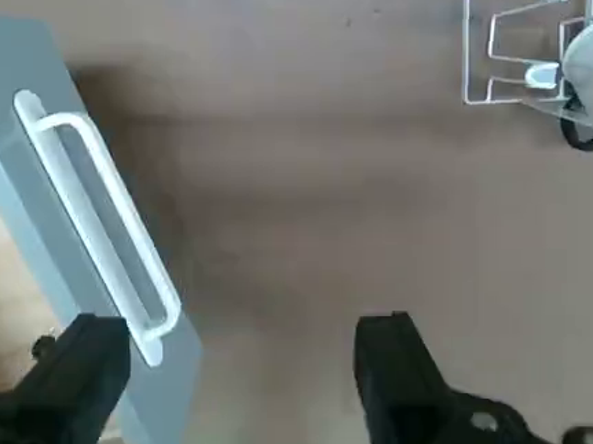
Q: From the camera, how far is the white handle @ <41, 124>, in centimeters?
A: 33.3
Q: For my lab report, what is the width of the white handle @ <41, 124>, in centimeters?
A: 3.9
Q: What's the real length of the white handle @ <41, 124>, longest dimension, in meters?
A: 0.166
